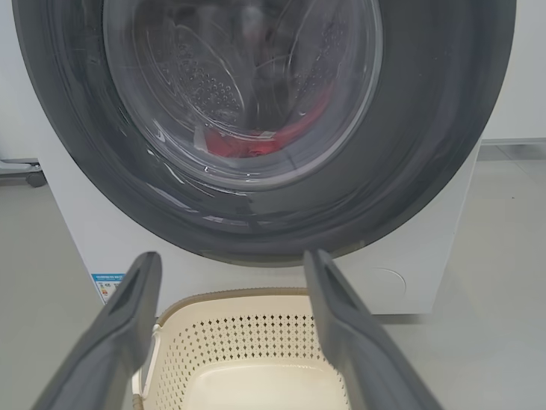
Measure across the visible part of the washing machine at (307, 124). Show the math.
Physical size: about 51.2 cm
Edges: (27, 124), (485, 124)
Size in pixels = 485 - 27 = 458 px
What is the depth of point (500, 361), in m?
0.56
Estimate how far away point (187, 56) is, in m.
0.47
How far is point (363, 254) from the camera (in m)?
0.54
